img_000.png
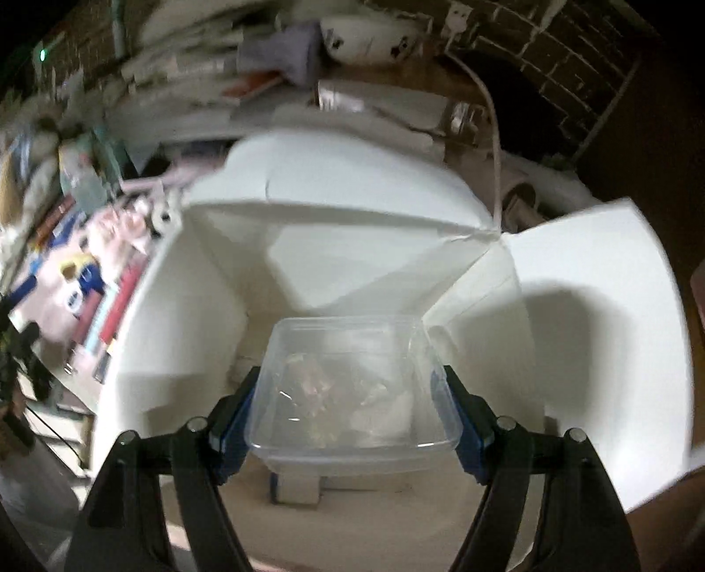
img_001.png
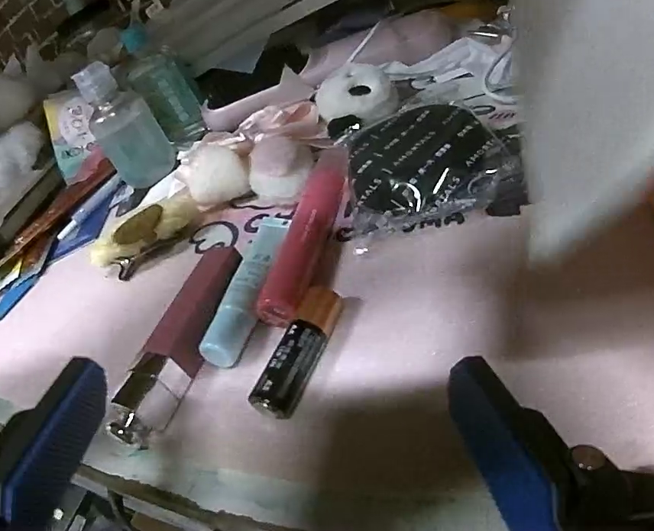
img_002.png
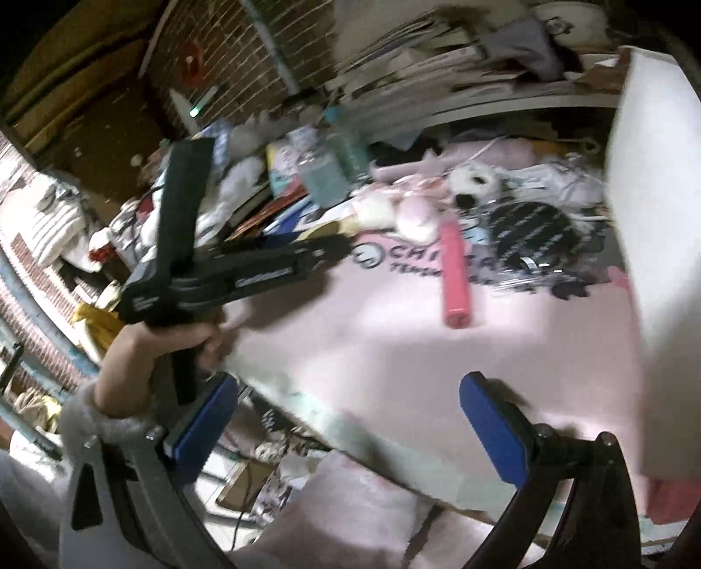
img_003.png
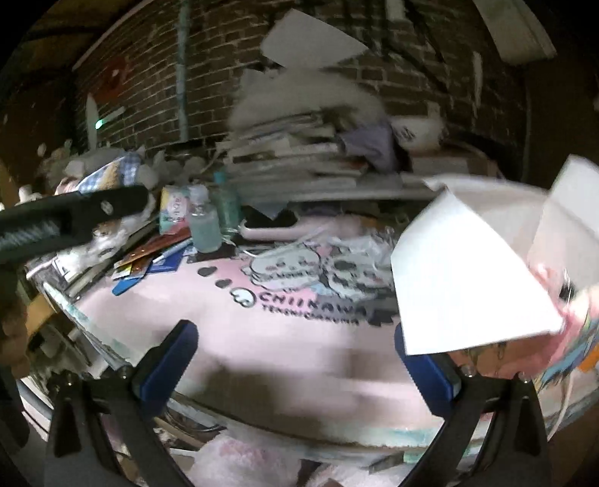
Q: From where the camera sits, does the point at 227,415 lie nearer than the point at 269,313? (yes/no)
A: yes
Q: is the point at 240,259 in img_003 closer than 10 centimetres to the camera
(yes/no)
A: no
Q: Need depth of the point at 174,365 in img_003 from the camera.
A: 7.7 centimetres
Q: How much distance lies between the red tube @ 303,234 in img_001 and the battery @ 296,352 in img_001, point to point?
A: 5.8 centimetres
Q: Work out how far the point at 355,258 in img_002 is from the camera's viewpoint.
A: 22.6 centimetres
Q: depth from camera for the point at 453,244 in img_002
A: 16.8 centimetres
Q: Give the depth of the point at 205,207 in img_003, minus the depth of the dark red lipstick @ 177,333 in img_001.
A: 15.8 centimetres
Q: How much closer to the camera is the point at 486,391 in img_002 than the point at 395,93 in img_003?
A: 44.1 centimetres
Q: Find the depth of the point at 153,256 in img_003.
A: 33.5 centimetres
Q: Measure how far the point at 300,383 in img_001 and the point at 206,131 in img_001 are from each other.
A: 28.8 centimetres
